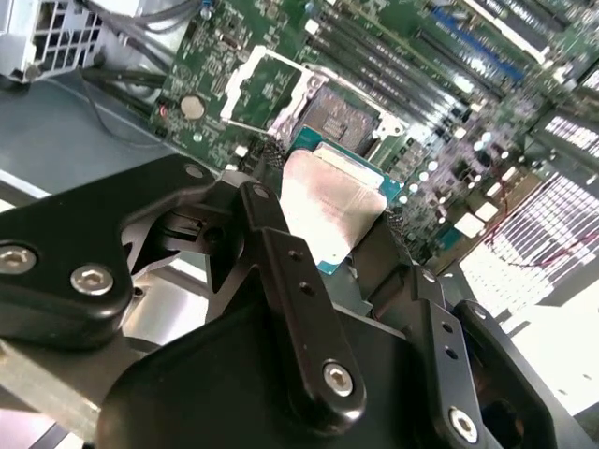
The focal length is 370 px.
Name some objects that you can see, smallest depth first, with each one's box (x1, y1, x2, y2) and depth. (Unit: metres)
1. white power supply unit: [0, 0, 107, 82], 0.240 m
2. black memory slot: [519, 0, 571, 33], 0.275 m
3. black memory slot: [415, 30, 504, 101], 0.289 m
4. black memory slot: [323, 10, 459, 104], 0.291 m
5. black memory slot: [308, 36, 429, 122], 0.305 m
6. black memory slot: [319, 25, 437, 114], 0.305 m
7. green computer motherboard: [151, 0, 599, 261], 0.306 m
8. black cable: [98, 13, 176, 58], 0.309 m
9. black cable: [127, 37, 170, 73], 0.315 m
10. black cable: [82, 67, 167, 89], 0.324 m
11. black cable: [92, 81, 153, 121], 0.339 m

